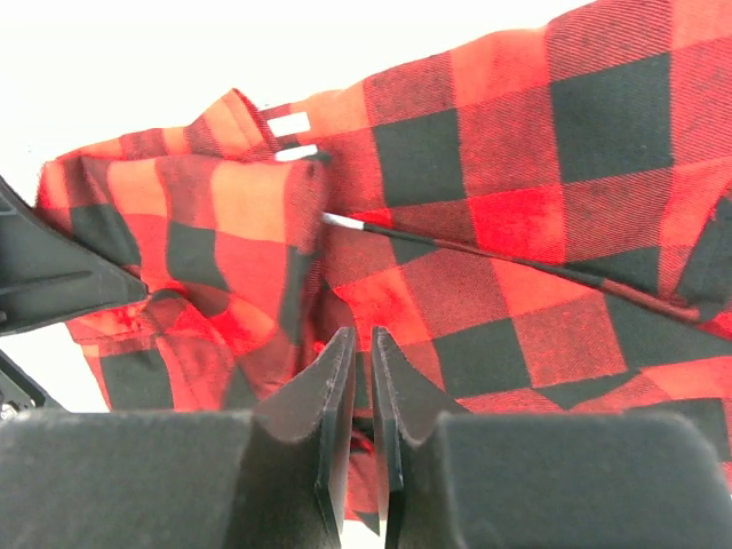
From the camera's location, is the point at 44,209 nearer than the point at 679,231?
No

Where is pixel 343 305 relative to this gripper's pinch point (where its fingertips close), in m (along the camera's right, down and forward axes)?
(-0.010, -0.006, 0.069)

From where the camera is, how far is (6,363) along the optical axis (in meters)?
0.40

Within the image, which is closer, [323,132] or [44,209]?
[323,132]

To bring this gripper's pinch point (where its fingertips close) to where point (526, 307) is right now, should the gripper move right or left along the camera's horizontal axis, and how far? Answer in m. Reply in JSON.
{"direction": "right", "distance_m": 0.068}

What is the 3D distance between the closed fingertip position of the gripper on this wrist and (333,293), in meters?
0.07

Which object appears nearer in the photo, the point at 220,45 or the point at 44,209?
the point at 220,45

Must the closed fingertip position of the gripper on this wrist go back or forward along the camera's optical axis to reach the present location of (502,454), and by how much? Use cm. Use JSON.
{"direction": "back", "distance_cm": 11.3}

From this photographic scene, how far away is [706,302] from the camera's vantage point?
0.16 m

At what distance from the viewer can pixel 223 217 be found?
0.21 m

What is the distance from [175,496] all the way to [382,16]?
21.4cm

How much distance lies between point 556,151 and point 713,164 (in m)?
0.05

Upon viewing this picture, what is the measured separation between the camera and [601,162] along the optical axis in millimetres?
159

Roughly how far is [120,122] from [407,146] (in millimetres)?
191

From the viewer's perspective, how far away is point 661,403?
0.18 m

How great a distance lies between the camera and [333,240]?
0.684ft

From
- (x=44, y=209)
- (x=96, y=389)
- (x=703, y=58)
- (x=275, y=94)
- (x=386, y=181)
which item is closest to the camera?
(x=703, y=58)

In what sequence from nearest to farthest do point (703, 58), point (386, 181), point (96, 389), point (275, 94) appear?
point (703, 58), point (386, 181), point (275, 94), point (96, 389)

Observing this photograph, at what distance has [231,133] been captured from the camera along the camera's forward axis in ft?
0.70

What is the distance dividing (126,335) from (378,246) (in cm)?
17.8

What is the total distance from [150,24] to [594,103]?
229mm

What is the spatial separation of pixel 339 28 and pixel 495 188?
10.8 cm

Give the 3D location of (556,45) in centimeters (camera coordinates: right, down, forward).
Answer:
(6.5, -8.0, 15.2)

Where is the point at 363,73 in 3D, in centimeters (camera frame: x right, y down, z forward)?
(-0.2, -9.7, 21.0)

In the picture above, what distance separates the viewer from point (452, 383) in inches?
8.08

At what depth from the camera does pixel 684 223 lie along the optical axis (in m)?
0.16

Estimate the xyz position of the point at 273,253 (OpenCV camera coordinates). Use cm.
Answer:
(-4.2, -1.2, 20.5)
